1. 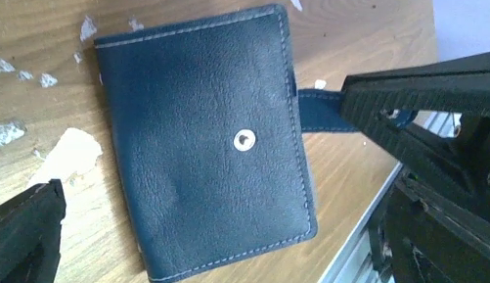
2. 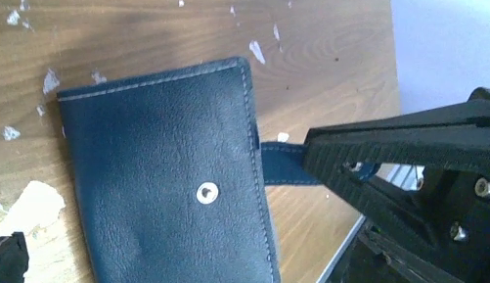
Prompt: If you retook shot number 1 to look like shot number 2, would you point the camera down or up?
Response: Up

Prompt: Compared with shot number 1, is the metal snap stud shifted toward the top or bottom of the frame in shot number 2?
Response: Bottom

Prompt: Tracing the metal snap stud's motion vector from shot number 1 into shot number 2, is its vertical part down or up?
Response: Down

